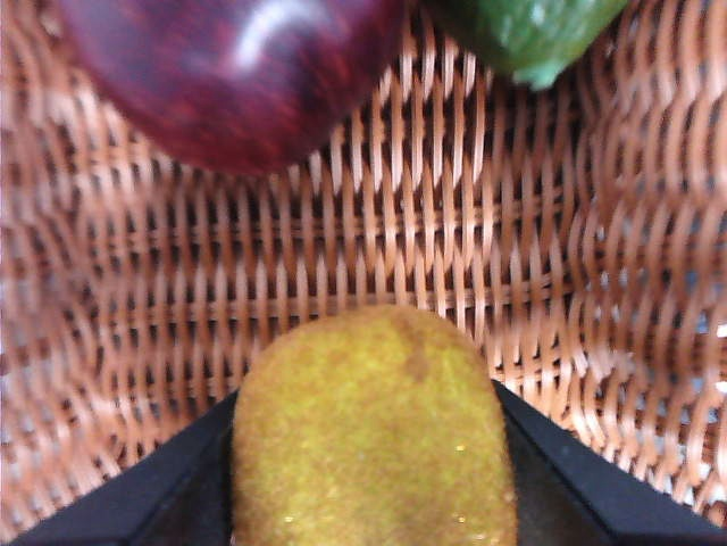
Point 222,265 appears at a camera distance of 14.4 cm.
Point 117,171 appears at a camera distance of 13.9 cm.
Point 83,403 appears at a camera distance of 14.1 cm.
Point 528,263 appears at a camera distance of 14.5 cm.
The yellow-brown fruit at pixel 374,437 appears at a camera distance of 9.2 cm.
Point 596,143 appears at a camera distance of 12.7 cm.
